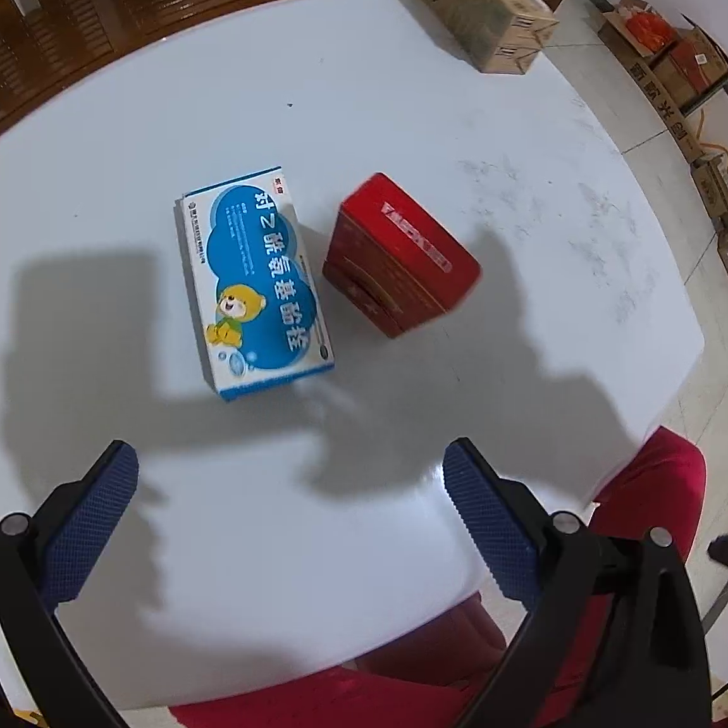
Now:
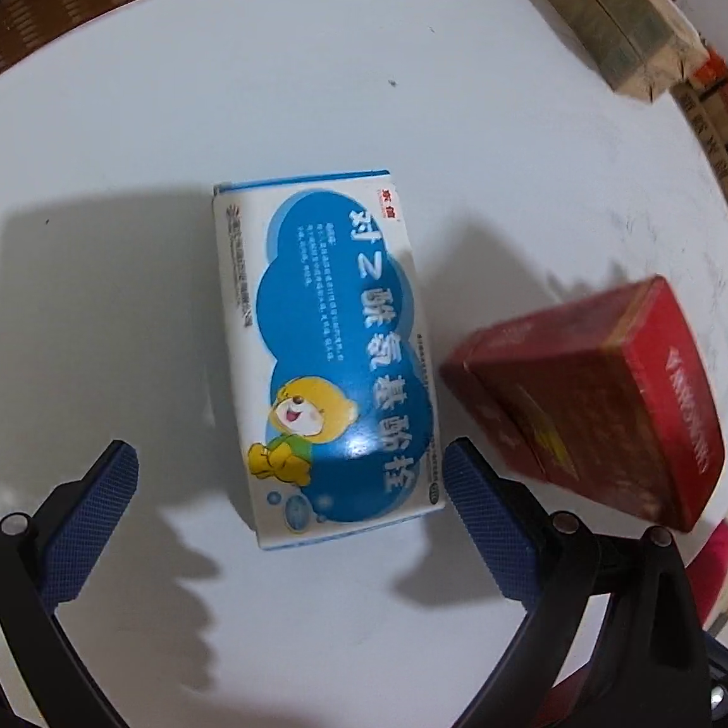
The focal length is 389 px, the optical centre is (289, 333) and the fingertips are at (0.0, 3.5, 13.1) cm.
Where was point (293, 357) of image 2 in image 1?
[227, 275]
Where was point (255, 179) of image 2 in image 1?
[202, 186]
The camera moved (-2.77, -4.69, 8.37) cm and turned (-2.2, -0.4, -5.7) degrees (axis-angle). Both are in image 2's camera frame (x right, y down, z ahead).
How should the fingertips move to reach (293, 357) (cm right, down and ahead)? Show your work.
Same point in image 1: (227, 275)
Lens distortion: small
With the camera's turn undone = (227, 275) rotated by (2.2, 0.4, 5.7) degrees = (236, 254)
Parallax in y = 254 - 357 = -103 px
Pixels from centre = 254 - 333 = -79 px
Depth = (focal length * move down - pixels from centre * move ahead) / parallax = (389 * (-4.69) - (-79) * 8.37) / (-103) = (-1824.41 - (-661.23)) / (-103) = -1163.18 / (-103) = 11.3 cm
Right of the camera = (x - centre x) * depth / focal length = (293 - 289) * 11.3 / 389 = 0.1 cm
Down from the camera = (y - centre y) * depth / focal length = (357 - 333) * 11.3 / 389 = 0.7 cm
Offset = (right, down, depth) - fingertips = (0.1, 0.7, 11.3) - (0.0, 3.5, 13.1) = (0.1, -2.8, -1.8) cm
Between the fingers? no
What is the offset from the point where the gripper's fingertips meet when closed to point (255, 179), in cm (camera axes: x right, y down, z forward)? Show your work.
Same point in image 1: (202, 186)
Lens distortion: too large to triangulate
Depth ≈ 13.9 cm
Right of the camera ≈ -1.3 cm
Down from the camera ≈ -5.9 cm
Offset = (right, down, depth) - fingertips = (-1.3, -5.9, 13.9) - (0.0, 3.5, 13.1) = (-1.3, -9.4, 0.8) cm
Between the fingers? no
